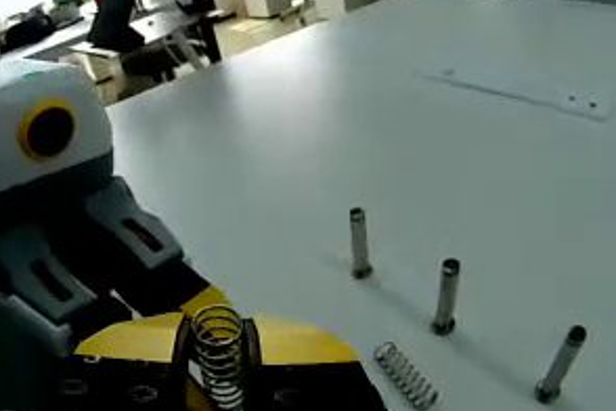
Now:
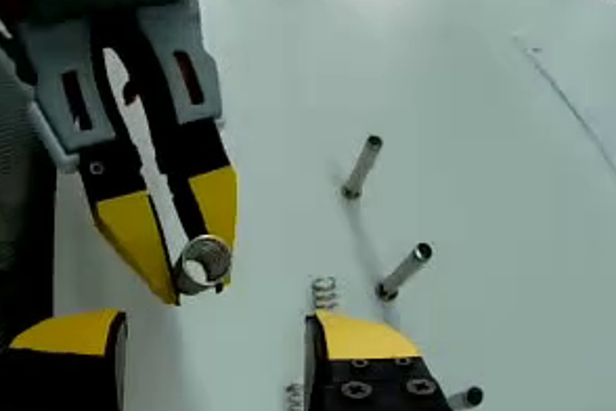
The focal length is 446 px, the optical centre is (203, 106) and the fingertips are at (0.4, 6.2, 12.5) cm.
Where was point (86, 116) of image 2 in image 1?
[64, 289]
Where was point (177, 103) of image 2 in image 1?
[141, 256]
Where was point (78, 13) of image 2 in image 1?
[28, 217]
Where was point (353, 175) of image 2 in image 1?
[355, 256]
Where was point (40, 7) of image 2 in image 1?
out of view
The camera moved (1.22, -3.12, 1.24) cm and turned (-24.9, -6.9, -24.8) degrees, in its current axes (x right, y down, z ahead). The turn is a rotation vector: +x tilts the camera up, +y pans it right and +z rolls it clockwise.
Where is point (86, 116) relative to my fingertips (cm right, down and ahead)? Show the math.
Same point in image 1: (64, 289)
Lens distortion: too large to triangulate
Depth by eye ≈ 16.9 cm
Right of the camera = (x - centre x) * depth / focal length = (86 - 203) * 16.9 / 446 = -4.4 cm
Down from the camera = (y - centre y) * depth / focal length = (116 - 106) * 16.9 / 446 = 0.4 cm
Offset = (right, down, depth) - fingertips = (-4.4, 0.4, 16.9) - (0.4, 6.2, 12.5) = (-4.8, -5.8, 4.4) cm
Between the fingers? no
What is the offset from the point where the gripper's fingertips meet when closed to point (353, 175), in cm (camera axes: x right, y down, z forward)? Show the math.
Same point in image 1: (355, 256)
Lens distortion: too large to triangulate
Depth by eye ≈ 30.2 cm
Right of the camera ≈ 10.6 cm
Down from the camera ≈ 4.8 cm
Offset = (right, down, depth) - fingertips = (10.6, 4.8, 30.2) - (0.4, 6.2, 12.5) = (10.2, -1.4, 17.7) cm
Between the fingers? no
